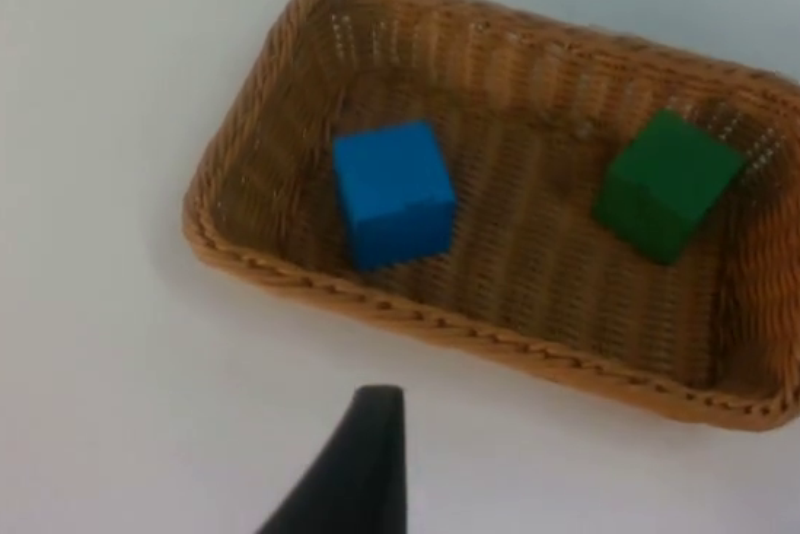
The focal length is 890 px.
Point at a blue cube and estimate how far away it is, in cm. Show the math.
Pixel: (394, 183)
Edge pixels: (382, 128), (410, 258)
Size in pixels = sqrt((410 - 382)^2 + (258 - 128)^2) = 133 px
Real size: about 6.8 cm
Depth = focal length * real size / size in pixels = 890 * 6.8 / 133 = 45.5 cm
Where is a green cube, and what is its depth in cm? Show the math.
Pixel: (673, 172)
Edge pixels: (624, 238), (702, 130)
Size in pixels = sqrt((702 - 624)^2 + (238 - 130)^2) = 133 px
Real size: about 6.7 cm
Depth = focal length * real size / size in pixels = 890 * 6.7 / 133 = 44.8 cm
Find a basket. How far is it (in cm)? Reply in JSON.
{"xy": [711, 337], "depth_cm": 45.2}
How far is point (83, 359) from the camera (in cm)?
43.6
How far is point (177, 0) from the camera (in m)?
0.558
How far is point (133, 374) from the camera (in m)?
0.434
